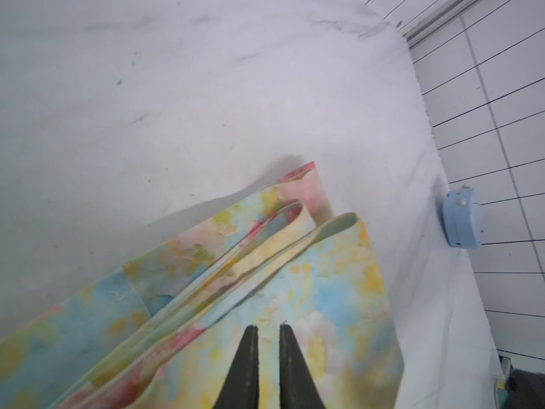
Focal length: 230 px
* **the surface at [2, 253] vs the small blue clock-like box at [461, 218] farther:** small blue clock-like box at [461, 218]
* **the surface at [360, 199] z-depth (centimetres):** 24
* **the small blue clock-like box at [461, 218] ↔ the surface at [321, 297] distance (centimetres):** 34
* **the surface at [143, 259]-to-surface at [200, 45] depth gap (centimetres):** 4
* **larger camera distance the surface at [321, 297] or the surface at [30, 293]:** surface at [321, 297]
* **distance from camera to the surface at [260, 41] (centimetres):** 19
